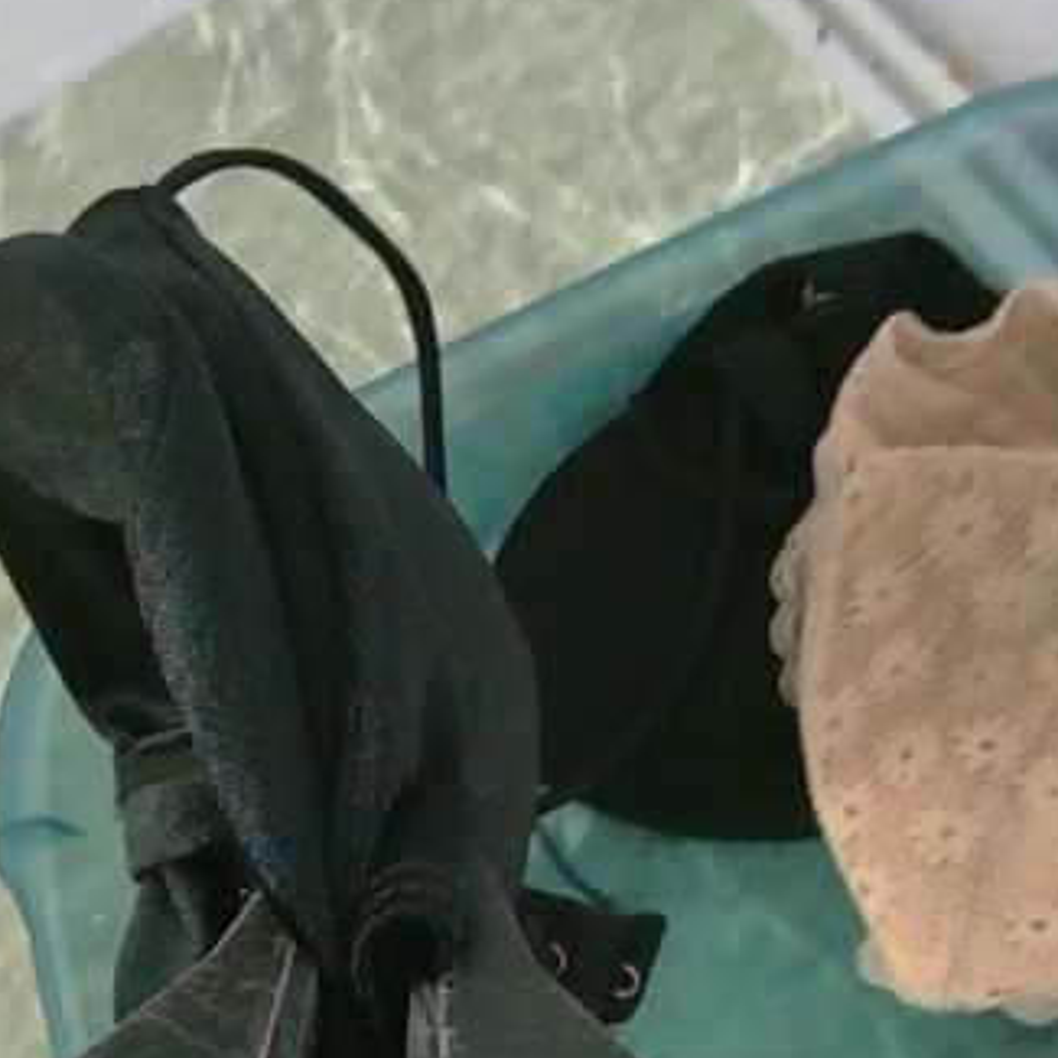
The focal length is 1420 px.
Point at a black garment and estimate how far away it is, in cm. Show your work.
Pixel: (652, 529)
Endpoints: (615, 815), (807, 254)
Span in pixels = √((807 - 615)² + (815 - 254)²) = 593 px
True span ≈ 14.9 cm
Distance = focal length · true span / span in pixels = 1420 · 14.9 / 593 = 35.7 cm
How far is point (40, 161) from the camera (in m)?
0.558
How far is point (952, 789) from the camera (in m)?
0.328
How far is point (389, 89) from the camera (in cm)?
52.1
